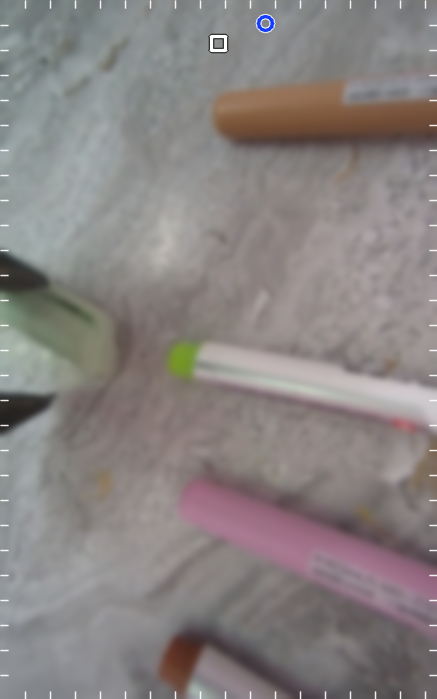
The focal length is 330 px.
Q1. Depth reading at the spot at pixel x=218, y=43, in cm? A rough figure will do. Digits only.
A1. 9

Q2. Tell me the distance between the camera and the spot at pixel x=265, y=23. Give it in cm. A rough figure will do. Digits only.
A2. 9

